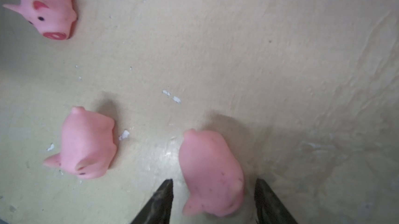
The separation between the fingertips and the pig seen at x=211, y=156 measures 2.6 centimeters.
